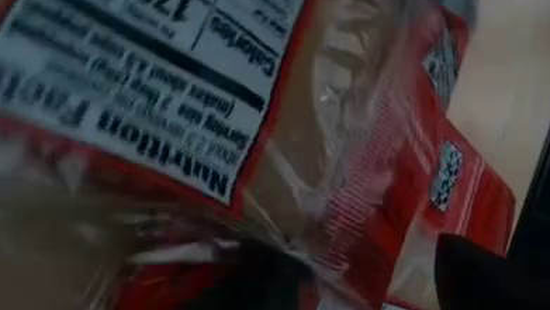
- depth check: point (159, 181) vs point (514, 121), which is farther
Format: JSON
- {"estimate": "point (514, 121)"}
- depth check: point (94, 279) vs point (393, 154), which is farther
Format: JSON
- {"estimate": "point (393, 154)"}
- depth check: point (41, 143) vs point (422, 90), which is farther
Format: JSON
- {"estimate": "point (422, 90)"}
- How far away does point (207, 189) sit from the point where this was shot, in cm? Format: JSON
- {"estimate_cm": 10.3}
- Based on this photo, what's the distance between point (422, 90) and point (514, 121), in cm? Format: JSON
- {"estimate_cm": 11.3}
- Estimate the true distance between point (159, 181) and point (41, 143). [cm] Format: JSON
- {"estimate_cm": 2.2}
